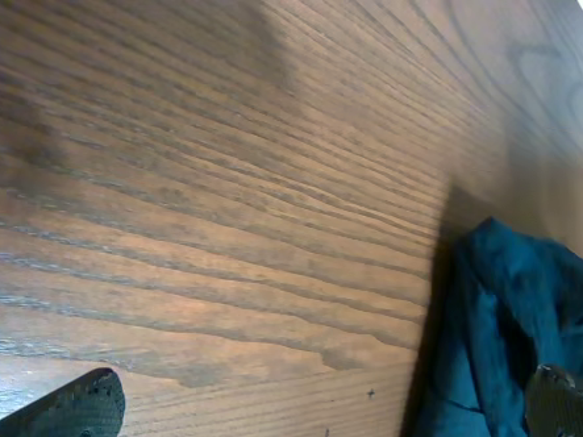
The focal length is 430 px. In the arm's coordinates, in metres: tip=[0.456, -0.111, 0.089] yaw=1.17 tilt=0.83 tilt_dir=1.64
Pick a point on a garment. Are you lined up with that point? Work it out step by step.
Garment: at (528, 295)
Where the gripper would land, going straight down: (149, 302)
Gap right in the image ~ 0.219 m
Gap up in the image ~ -0.022 m
Image right, in the arm's axes = (cos(yaw), sin(yaw)) = (cos(1.17), sin(1.17)) = (0.390, 0.921)
Image up, in the arm's axes = (-sin(yaw), cos(yaw)) = (-0.921, 0.390)
Move = gap right * image right + gap up * image up = 0.219 * (0.390, 0.921) + (-0.022) * (-0.921, 0.390) = (0.106, 0.193) m
Target = tip + move = (0.456, -0.111) + (0.106, 0.193) = (0.562, 0.082) m
Distance to move = sqrt(0.106**2 + 0.193**2) = 0.220 m
Lined up (within 0.02 m)? 0.220 >= 0.02, so no
